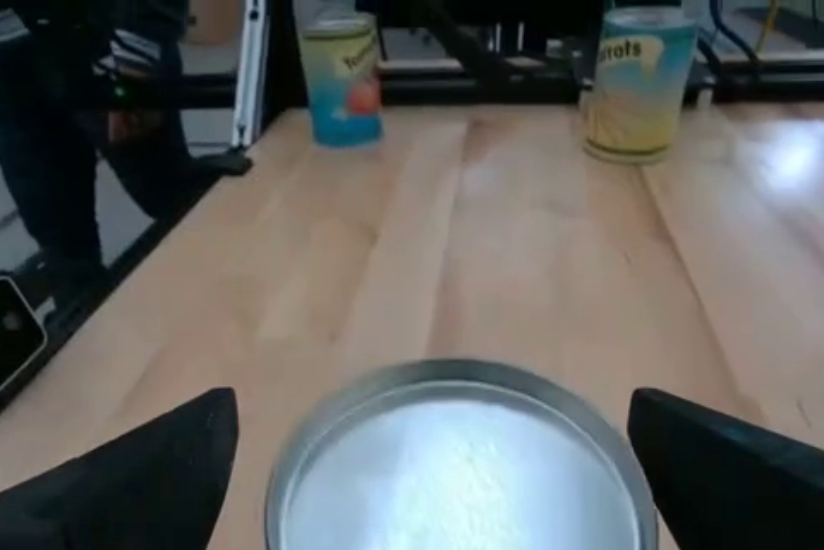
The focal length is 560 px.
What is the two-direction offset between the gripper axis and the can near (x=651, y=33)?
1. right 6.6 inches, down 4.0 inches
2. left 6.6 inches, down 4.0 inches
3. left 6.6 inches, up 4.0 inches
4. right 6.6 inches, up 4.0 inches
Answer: 4
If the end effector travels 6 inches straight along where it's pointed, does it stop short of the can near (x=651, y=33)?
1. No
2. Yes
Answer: 2
